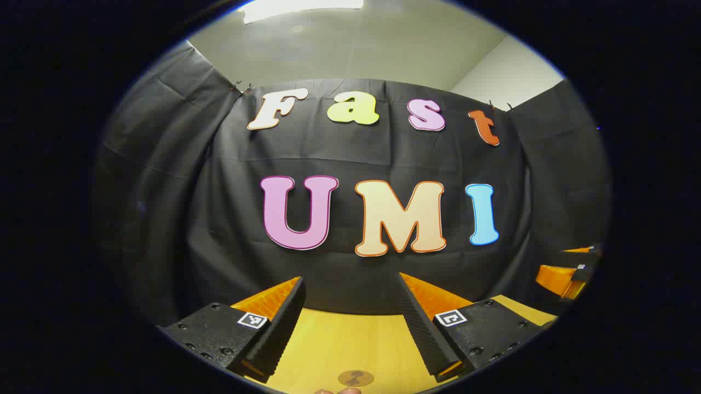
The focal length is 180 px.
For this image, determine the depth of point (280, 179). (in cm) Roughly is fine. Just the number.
61
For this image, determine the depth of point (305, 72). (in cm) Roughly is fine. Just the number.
143
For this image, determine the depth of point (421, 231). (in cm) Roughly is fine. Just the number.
58
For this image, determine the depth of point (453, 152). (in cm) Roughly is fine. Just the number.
62
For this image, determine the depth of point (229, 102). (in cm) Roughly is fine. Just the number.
67
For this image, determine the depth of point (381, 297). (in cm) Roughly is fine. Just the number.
56
